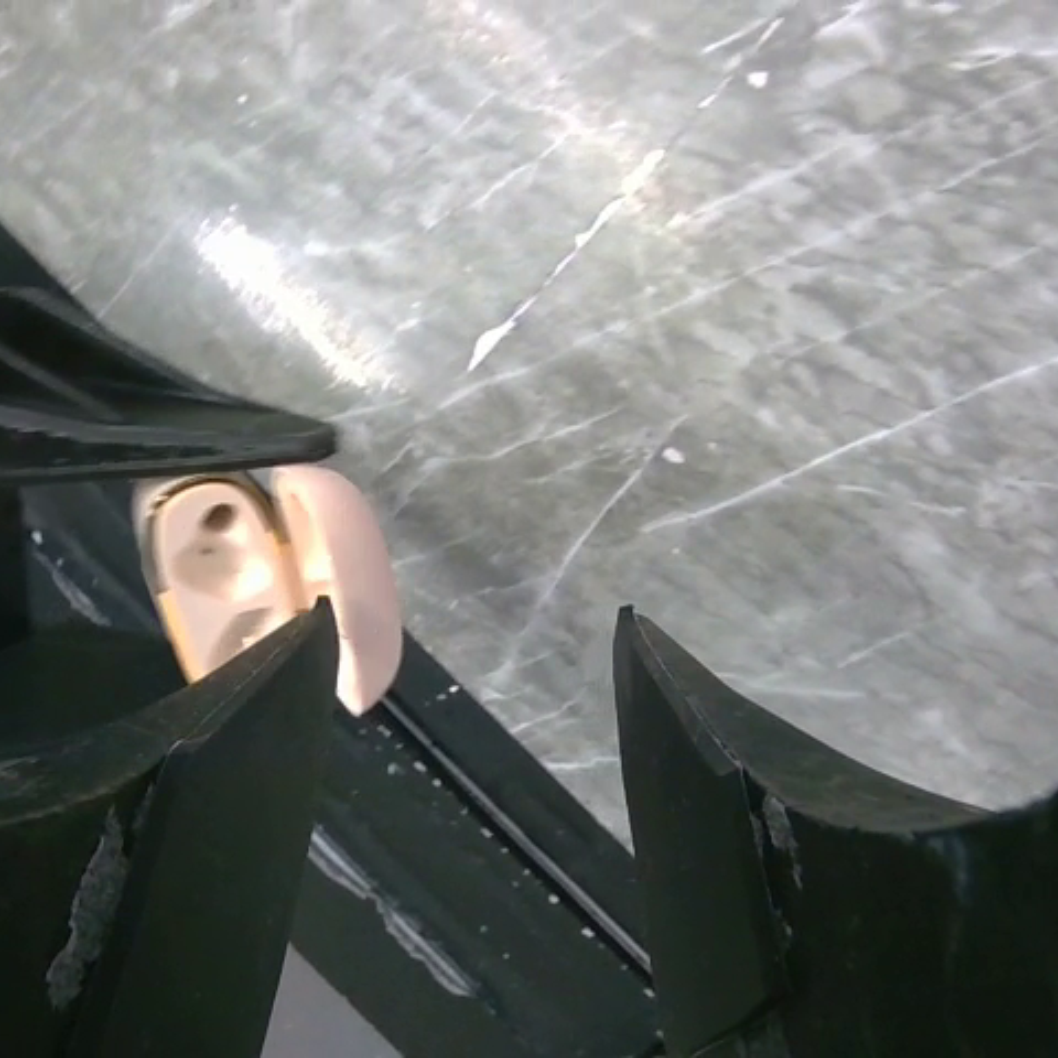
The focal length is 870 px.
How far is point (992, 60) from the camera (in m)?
0.30
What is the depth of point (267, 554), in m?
0.16
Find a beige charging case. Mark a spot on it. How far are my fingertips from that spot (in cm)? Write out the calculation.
Where the fingertips would meet: at (469, 632), depth ≈ 14.9 cm
Beige charging case: at (236, 556), depth ≈ 16.0 cm
Forward = object depth - fingertip depth = 16.0 - 14.9 = 1.1 cm
Right of the fingertips ≈ -4.3 cm
Down from the fingertips ≈ -1.3 cm
Total distance = √(forward² + right² + down²) = √(1.1² + (-4.3)² + (-1.3)²) = 4.6 cm
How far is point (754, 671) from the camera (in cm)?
34.9
